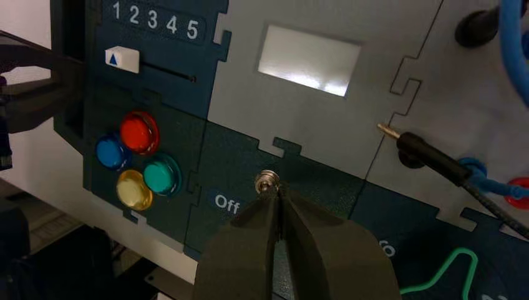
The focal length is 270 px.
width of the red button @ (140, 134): 2.7 centimeters
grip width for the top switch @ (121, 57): 1.4 centimeters
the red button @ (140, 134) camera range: 18.1 centimeters
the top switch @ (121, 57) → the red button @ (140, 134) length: 5.0 centimeters
